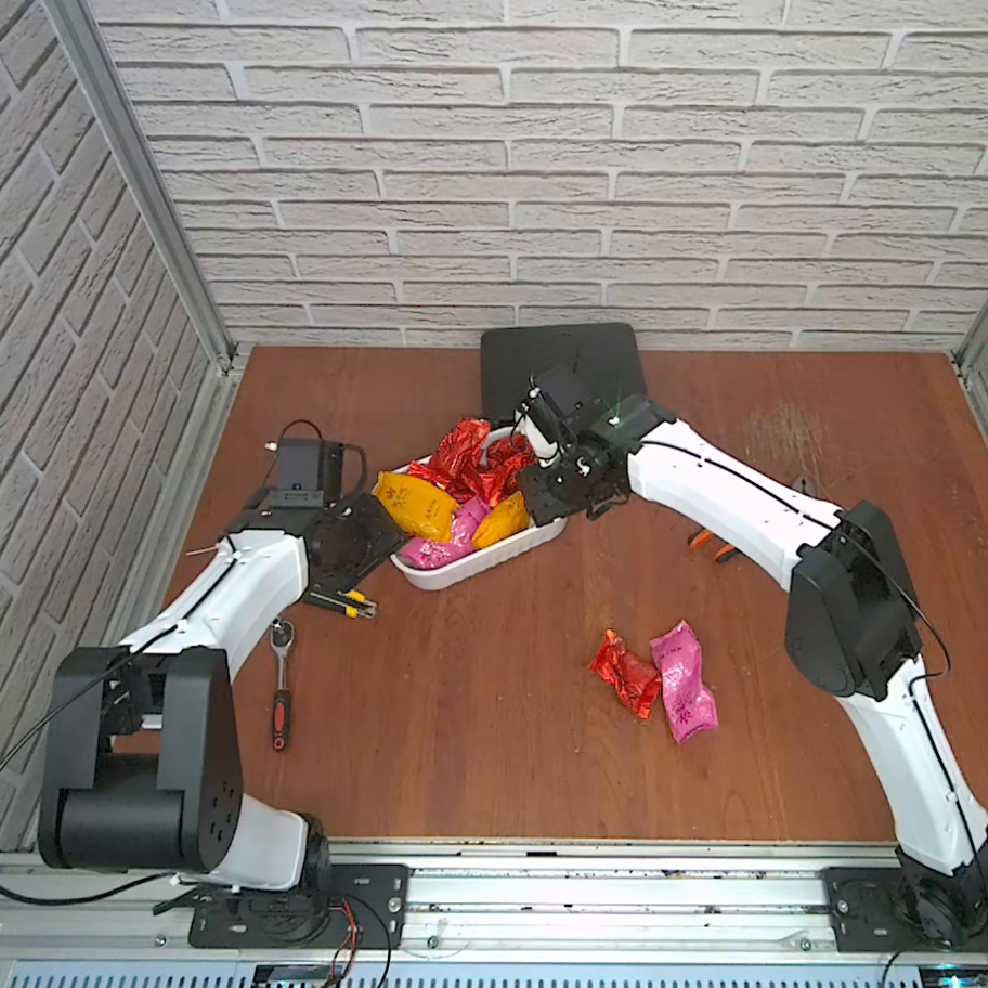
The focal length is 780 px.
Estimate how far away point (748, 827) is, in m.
0.807
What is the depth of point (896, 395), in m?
1.189
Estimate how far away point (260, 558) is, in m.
0.599
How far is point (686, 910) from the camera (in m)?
0.767
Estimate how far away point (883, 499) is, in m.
1.065
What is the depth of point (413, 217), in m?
1.085
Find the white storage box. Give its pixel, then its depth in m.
(428, 576), 0.941 m
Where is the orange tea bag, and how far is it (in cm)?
(428, 514), 95.3 cm
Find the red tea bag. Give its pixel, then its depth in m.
(631, 675), 0.871 m
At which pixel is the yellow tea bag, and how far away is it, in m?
(508, 518), 0.972 m
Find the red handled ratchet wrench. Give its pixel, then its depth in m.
(282, 634), 0.919 m
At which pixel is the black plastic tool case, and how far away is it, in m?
(607, 358), 1.206 m
